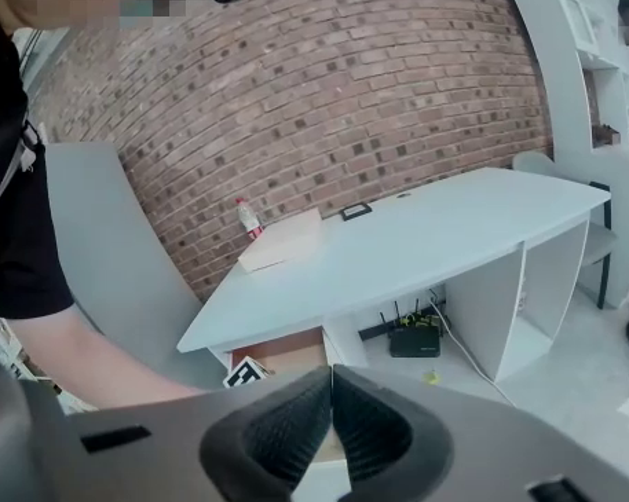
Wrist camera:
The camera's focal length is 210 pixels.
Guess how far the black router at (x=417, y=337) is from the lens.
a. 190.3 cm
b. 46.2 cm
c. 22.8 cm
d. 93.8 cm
d.
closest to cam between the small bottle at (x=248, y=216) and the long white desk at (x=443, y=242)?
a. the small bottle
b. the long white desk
b.
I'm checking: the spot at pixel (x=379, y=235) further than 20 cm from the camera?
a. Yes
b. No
a.
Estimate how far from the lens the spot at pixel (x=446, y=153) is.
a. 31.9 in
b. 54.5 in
a.
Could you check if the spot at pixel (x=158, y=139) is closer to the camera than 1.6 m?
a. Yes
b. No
a.
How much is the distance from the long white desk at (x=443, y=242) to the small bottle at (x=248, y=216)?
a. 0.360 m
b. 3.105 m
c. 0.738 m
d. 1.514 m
c.
